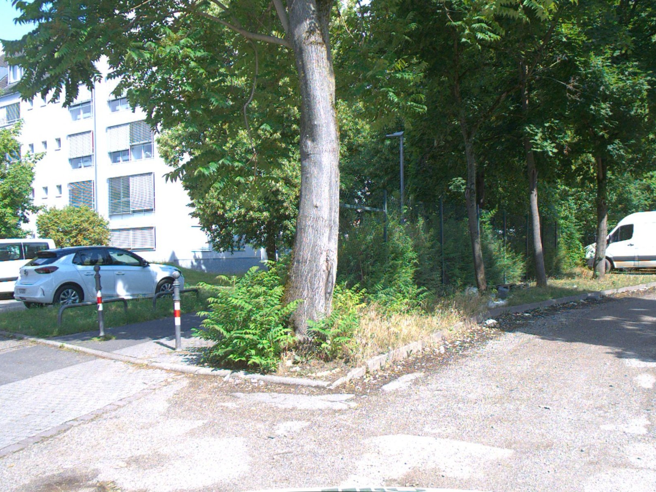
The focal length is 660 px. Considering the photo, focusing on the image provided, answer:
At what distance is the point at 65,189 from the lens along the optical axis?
45.5 metres

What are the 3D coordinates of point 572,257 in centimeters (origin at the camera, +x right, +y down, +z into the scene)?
(1091, 47, 2930)

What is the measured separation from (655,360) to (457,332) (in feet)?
10.2

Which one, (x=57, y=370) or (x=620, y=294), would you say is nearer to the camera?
(x=57, y=370)

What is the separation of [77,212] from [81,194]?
683cm

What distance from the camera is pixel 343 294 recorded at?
9.39 metres

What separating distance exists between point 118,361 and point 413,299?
175 inches

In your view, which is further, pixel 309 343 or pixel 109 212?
pixel 109 212

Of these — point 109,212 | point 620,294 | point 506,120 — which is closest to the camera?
point 620,294

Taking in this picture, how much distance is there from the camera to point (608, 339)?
972 centimetres

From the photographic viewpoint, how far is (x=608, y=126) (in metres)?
18.3

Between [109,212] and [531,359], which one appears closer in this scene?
[531,359]

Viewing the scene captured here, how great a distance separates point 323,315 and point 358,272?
2.66 metres

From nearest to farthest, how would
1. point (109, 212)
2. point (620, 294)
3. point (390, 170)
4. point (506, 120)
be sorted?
1. point (620, 294)
2. point (506, 120)
3. point (390, 170)
4. point (109, 212)

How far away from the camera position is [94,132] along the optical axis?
4351 centimetres

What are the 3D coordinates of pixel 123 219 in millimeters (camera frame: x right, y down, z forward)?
(-12904, -1564, 41938)

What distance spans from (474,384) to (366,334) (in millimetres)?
1615

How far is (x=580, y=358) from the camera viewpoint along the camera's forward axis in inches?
326

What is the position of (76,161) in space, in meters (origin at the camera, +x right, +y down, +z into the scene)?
(-17.12, -5.49, 45.31)

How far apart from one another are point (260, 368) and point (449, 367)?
7.31ft

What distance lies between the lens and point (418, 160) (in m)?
17.5

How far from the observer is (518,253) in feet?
64.8

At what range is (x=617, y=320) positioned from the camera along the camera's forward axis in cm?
1184
